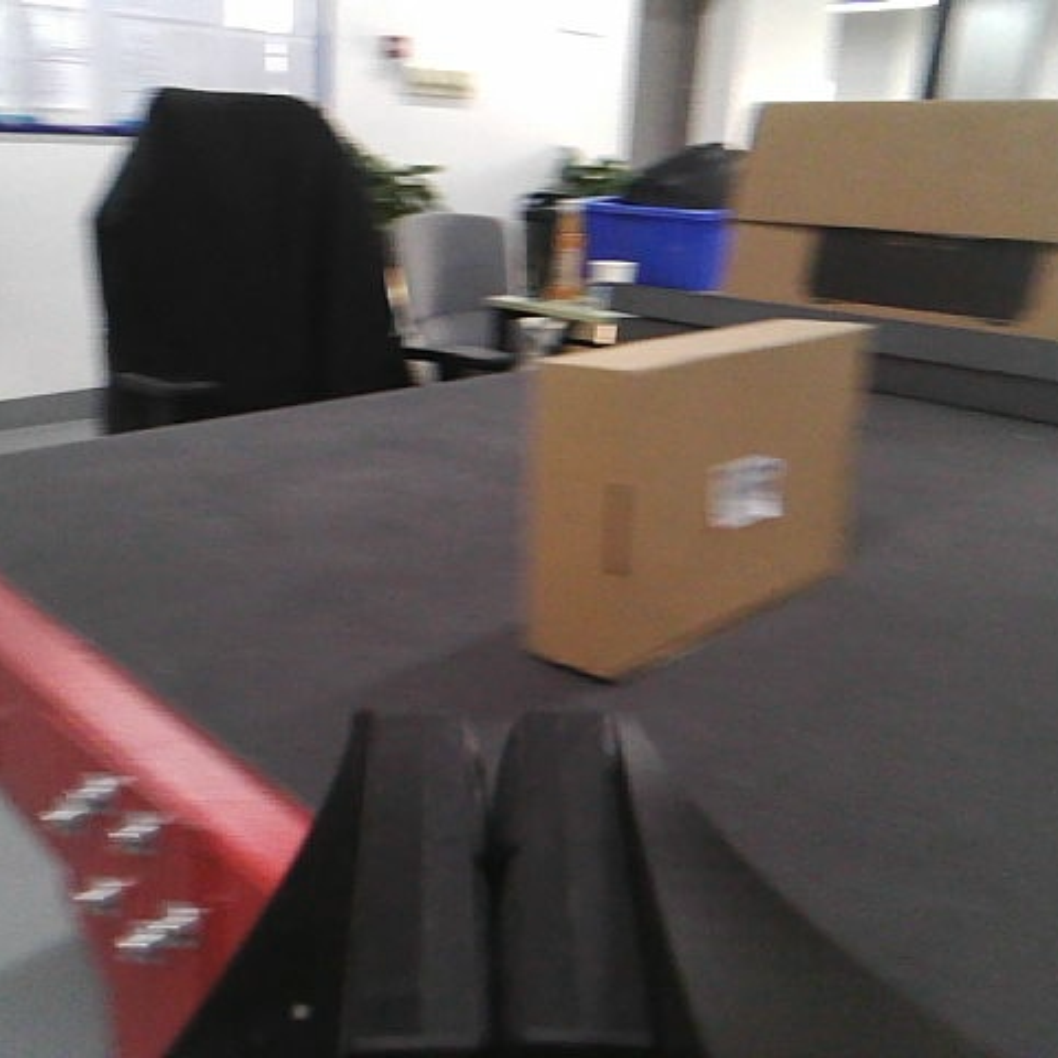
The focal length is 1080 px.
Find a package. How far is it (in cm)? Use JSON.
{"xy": [1037, 219], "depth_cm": 108.6}
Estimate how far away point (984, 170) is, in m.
1.11
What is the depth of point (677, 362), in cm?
51.4
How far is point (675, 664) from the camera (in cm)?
54.4
